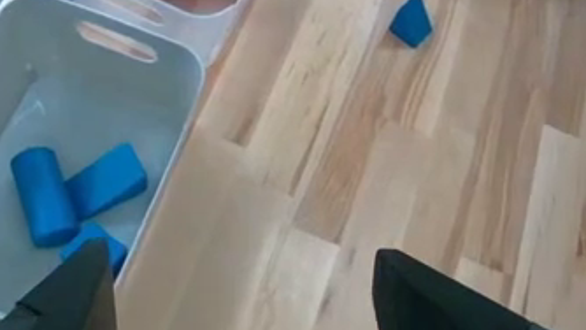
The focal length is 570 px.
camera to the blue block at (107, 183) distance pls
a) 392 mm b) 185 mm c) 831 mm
a
